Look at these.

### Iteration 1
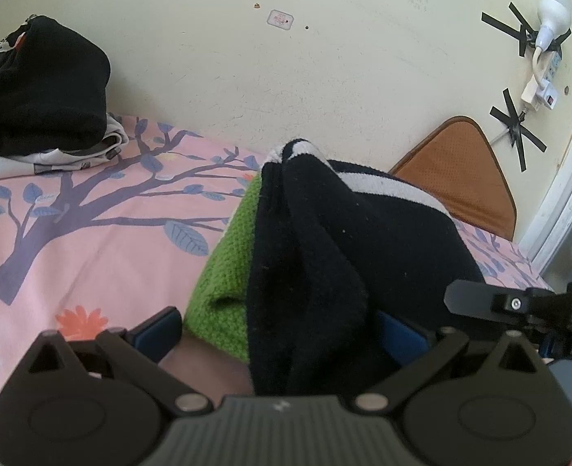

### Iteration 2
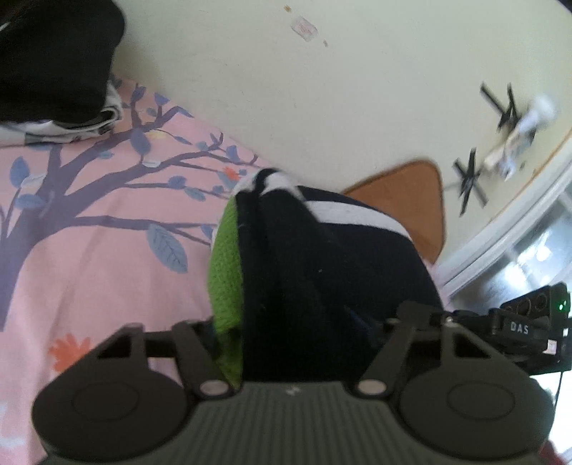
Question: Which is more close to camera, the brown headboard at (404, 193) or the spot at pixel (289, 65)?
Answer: spot at pixel (289, 65)

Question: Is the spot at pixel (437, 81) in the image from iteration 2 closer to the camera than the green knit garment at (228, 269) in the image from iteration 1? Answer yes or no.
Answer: No

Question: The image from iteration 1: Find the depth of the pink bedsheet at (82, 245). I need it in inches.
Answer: 6.5

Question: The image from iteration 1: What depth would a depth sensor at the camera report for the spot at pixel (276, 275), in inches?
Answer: 5.2

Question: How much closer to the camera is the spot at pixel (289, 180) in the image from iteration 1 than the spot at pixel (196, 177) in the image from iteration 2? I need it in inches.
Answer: 4.6

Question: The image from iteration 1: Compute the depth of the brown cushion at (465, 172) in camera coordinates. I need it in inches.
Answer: 19.8

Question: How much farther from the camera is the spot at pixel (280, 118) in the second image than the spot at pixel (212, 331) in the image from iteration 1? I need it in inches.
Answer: 10.1

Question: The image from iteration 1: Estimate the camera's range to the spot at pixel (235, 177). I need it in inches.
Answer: 13.9

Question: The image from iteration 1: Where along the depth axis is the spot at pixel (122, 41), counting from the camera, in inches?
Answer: 13.4

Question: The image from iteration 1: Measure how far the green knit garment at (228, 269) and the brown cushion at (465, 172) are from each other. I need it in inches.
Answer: 21.0

